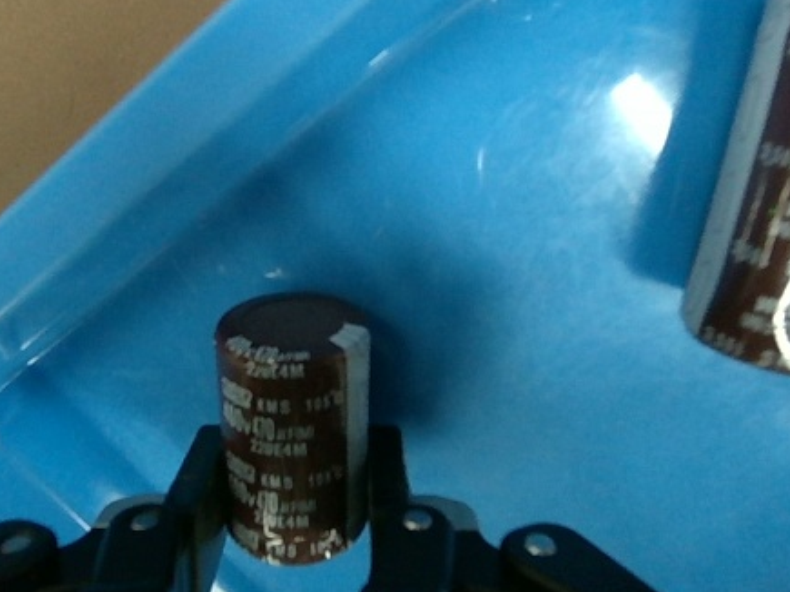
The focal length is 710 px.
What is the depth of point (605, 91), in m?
0.130
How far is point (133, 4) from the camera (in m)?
0.135
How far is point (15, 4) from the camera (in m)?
0.138
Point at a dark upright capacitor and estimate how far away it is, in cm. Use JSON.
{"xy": [286, 425], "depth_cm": 12.7}
